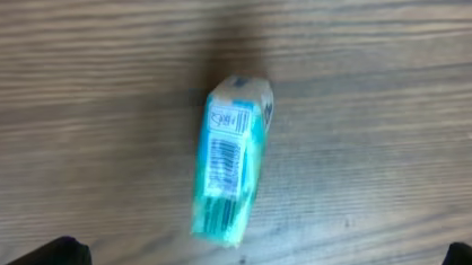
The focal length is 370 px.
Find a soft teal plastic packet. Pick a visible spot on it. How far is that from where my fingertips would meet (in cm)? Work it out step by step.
Where the fingertips would meet: pixel (258, 259), depth ~ 9.5 cm
Soft teal plastic packet: pixel (239, 104), depth ~ 15.1 cm
Forward = object depth - fingertip depth = 15.1 - 9.5 = 5.6 cm
Right of the fingertips ~ -0.8 cm
Down from the fingertips ~ -4.4 cm
Distance = sqrt(forward**2 + right**2 + down**2) = sqrt(5.6**2 + (-0.8)**2 + (-4.4)**2) = 7.2 cm
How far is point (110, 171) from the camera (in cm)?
22.0
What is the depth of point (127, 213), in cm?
22.9
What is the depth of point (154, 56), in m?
0.20
